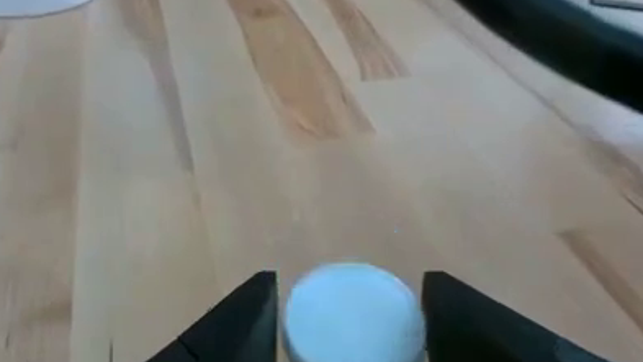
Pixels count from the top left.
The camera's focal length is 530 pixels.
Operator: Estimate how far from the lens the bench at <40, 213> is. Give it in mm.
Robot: Roughly 201mm from the viewpoint.
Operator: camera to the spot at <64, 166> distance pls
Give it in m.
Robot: I'd estimate 0.224m.
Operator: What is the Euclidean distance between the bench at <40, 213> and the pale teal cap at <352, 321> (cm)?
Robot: roughly 15.5cm
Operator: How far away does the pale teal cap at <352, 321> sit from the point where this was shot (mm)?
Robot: The camera is 97mm from the pale teal cap at <352, 321>.
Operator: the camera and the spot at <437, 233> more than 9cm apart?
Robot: yes
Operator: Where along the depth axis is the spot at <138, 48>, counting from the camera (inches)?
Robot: The camera is 12.5in from the spot at <138, 48>.
